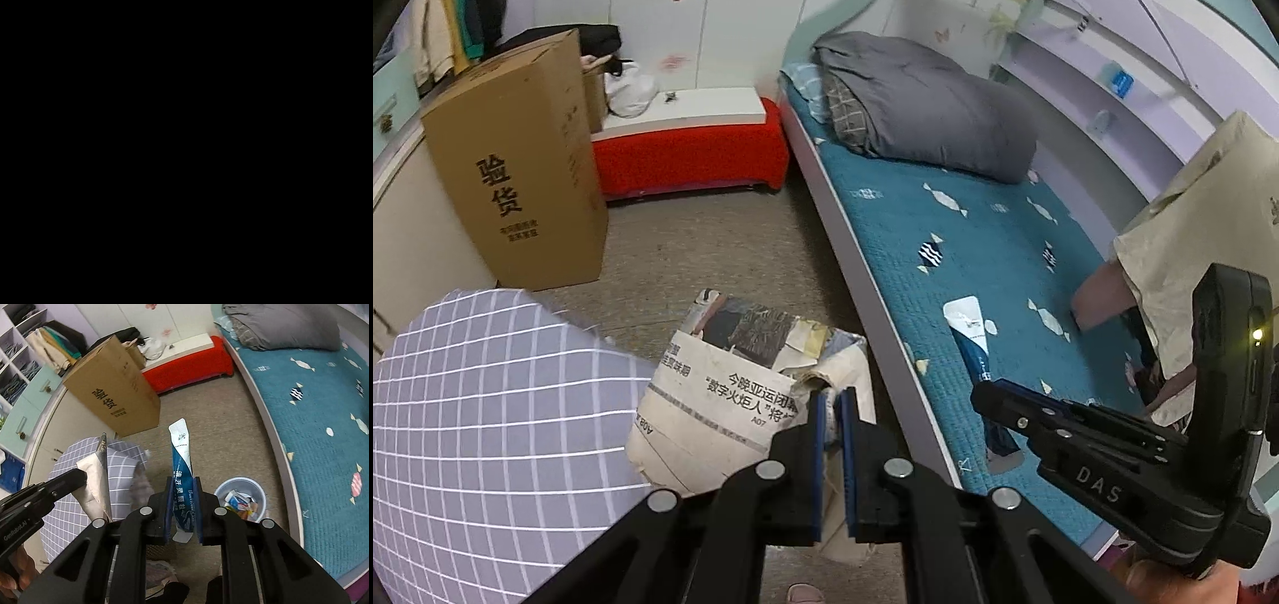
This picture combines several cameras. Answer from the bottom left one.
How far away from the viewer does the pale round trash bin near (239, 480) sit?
It's roughly 67.7 centimetres from the lens.

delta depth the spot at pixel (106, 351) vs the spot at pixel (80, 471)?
Just about 63.1 centimetres.

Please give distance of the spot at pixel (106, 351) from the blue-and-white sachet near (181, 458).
Somewhere around 104.9 centimetres.

